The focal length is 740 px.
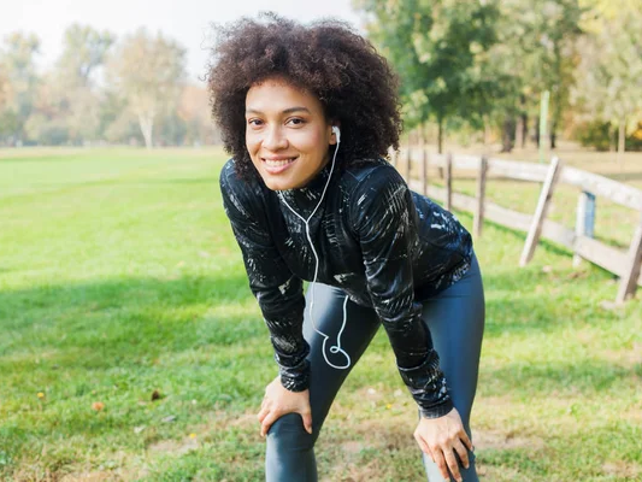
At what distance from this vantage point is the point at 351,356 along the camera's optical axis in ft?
8.52

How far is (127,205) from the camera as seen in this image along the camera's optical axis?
56.1 ft

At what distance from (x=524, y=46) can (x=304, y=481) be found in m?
39.3

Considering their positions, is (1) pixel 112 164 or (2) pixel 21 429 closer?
(2) pixel 21 429

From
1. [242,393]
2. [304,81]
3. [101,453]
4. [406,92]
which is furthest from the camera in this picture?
[406,92]

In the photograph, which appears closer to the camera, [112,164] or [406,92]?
[406,92]

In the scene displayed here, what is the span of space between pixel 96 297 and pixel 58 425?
339 centimetres

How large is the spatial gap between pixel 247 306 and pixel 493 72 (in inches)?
716

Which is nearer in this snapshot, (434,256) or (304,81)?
(304,81)

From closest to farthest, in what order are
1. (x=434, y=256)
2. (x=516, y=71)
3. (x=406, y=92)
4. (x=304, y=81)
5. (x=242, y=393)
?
(x=304, y=81) < (x=434, y=256) < (x=242, y=393) < (x=406, y=92) < (x=516, y=71)

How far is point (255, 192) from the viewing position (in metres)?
2.31

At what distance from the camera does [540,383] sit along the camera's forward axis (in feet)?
15.8

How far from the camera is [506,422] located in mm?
4232

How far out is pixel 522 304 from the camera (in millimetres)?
6719

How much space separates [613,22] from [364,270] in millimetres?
25214

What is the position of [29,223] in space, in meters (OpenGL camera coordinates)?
(-5.42, 0.32, -13.61)

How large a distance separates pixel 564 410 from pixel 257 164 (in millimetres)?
2976

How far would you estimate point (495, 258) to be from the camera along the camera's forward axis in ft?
29.1

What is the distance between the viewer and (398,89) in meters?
2.41

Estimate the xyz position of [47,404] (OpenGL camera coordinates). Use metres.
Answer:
(-1.69, -1.01, -4.52)

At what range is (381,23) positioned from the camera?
23.0 metres

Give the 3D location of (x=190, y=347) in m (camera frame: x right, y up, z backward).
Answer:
(-1.01, -0.82, -5.69)

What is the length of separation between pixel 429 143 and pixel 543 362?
50617 mm
